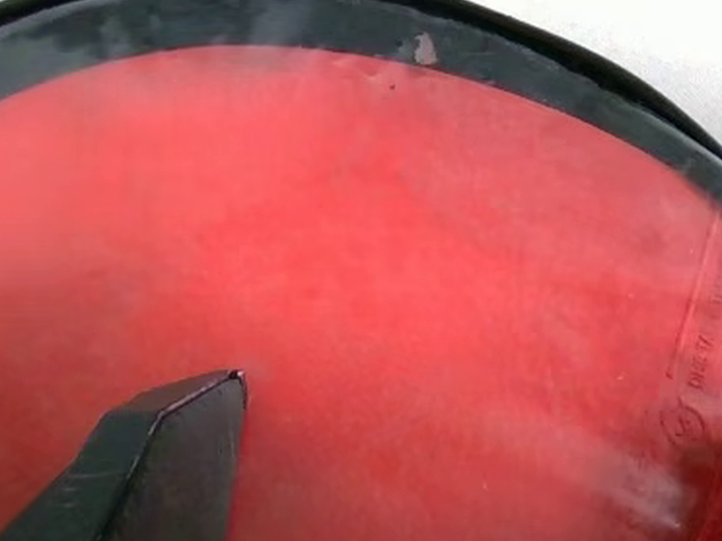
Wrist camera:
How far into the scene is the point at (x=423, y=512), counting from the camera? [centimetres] Roughly 10.4 centimetres.
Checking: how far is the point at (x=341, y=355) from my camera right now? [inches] Somewhere near 4.5 inches.
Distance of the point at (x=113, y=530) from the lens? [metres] Depth: 0.066 metres.
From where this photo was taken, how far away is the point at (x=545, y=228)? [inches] Somewhere near 5.1 inches.
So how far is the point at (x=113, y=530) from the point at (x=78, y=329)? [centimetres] They're about 5.8 centimetres apart.
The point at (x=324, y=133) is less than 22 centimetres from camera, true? yep
